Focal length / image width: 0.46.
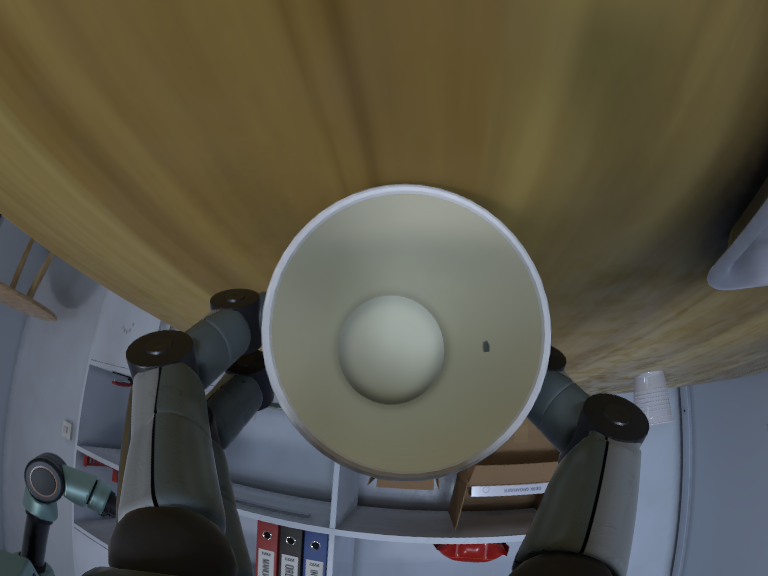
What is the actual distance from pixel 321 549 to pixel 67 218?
1.160 meters

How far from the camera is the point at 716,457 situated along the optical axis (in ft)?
2.121

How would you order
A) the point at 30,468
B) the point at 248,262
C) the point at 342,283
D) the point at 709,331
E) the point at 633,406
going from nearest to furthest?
the point at 633,406, the point at 342,283, the point at 248,262, the point at 709,331, the point at 30,468

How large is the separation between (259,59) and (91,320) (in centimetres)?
185.7

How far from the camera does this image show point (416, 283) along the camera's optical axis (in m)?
0.153

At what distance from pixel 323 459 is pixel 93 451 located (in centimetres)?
106.5

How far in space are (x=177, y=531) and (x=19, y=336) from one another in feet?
8.324

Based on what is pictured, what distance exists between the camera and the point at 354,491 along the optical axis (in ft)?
3.900

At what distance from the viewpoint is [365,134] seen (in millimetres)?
83

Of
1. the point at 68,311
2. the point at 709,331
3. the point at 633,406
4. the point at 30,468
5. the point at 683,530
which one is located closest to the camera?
the point at 633,406

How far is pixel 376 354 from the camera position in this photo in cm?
16.4

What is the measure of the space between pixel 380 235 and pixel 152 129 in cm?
8.1

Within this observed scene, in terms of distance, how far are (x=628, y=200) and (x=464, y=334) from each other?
8.3cm

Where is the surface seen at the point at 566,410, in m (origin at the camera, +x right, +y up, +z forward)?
(0.048, -0.032, 0.080)

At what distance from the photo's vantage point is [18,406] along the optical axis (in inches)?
44.18

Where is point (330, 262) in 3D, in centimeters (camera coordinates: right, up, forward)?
(-1.8, 0.8, 11.4)

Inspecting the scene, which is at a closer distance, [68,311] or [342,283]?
[342,283]

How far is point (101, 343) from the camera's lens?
47.92 inches

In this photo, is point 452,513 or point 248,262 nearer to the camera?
point 248,262

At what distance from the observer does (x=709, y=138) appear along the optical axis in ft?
0.201

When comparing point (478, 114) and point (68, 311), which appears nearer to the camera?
point (478, 114)

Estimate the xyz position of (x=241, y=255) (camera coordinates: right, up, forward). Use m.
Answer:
(-0.065, 0.015, 0.150)

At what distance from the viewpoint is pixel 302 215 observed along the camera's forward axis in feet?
0.390
